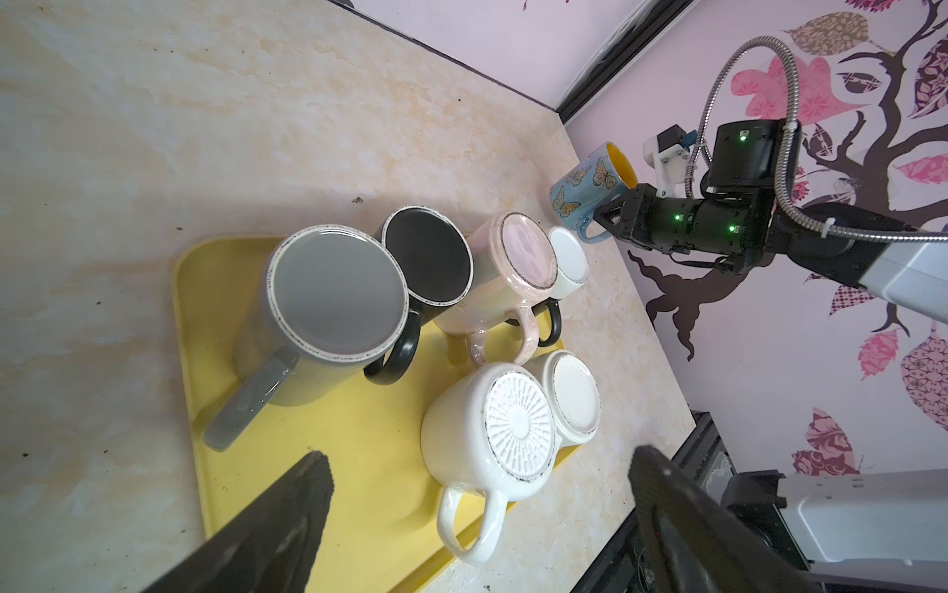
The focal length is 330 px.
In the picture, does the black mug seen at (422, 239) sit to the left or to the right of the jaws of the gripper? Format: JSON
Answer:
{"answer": "left"}
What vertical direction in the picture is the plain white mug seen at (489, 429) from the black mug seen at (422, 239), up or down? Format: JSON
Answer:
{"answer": "down"}
